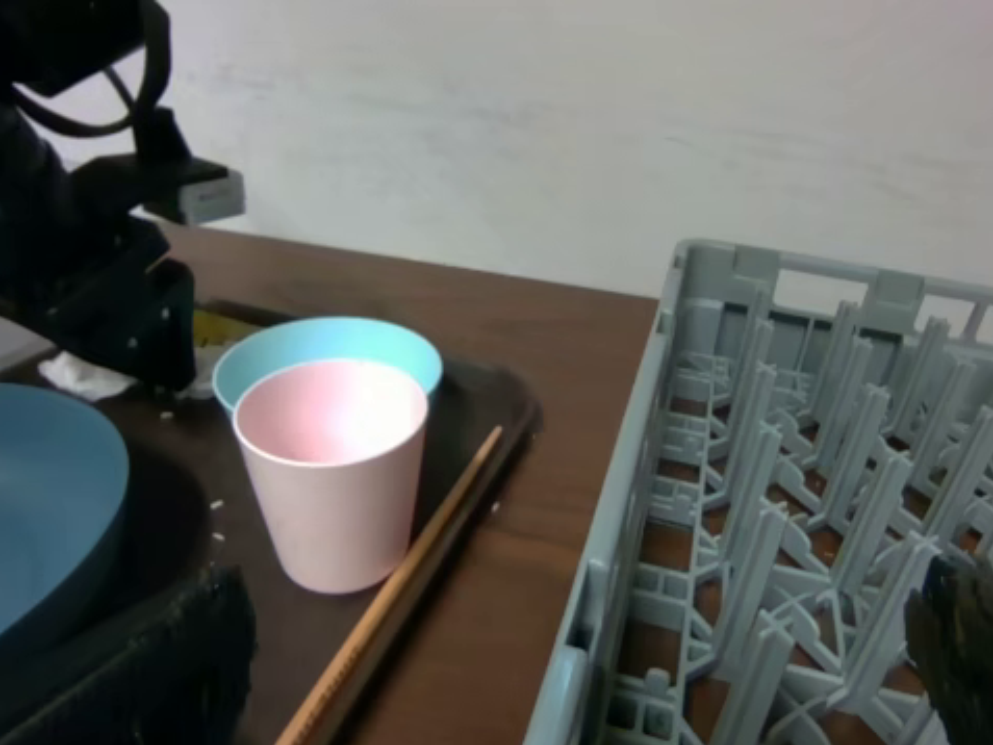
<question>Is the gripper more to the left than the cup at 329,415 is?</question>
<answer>No</answer>
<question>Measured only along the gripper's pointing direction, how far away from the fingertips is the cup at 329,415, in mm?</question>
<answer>195 mm more.</answer>
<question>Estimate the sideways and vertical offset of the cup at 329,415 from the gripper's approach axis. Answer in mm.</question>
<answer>Go 109 mm to the left and 73 mm down.</answer>
